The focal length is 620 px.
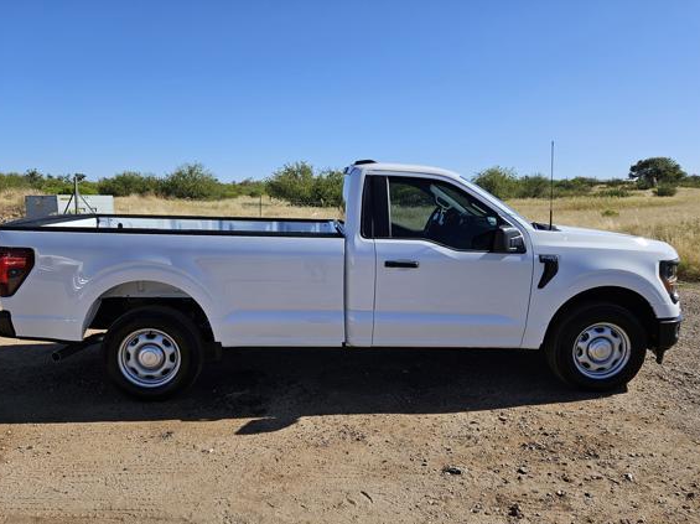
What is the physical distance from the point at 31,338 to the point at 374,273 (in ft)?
9.32

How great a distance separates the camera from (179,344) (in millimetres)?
4994

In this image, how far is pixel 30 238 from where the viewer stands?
4.86 m

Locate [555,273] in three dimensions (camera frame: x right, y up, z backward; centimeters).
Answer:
(171, -9, -517)

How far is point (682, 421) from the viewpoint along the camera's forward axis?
492 cm

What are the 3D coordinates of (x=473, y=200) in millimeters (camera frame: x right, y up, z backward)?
(1040, 520, -5220)

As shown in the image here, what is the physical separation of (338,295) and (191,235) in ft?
4.18

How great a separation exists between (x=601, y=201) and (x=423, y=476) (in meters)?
54.7

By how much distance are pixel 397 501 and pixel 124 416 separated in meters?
2.42

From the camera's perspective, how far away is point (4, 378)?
5719 mm

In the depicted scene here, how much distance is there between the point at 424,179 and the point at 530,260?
1.12m

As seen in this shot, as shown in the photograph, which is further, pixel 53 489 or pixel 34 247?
pixel 34 247

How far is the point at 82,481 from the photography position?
3824 mm

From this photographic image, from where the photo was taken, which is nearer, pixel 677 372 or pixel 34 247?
pixel 34 247

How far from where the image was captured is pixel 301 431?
15.1 feet

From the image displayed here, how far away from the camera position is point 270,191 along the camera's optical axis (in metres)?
48.2

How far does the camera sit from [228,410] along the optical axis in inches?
197

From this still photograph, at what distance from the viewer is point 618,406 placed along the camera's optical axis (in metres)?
5.18

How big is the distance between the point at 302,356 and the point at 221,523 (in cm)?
312

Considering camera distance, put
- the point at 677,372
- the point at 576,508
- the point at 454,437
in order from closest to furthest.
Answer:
the point at 576,508, the point at 454,437, the point at 677,372

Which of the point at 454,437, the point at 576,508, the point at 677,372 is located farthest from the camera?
the point at 677,372

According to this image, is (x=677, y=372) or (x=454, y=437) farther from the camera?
(x=677, y=372)

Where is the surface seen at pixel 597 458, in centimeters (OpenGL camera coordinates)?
(170, -135, -424)
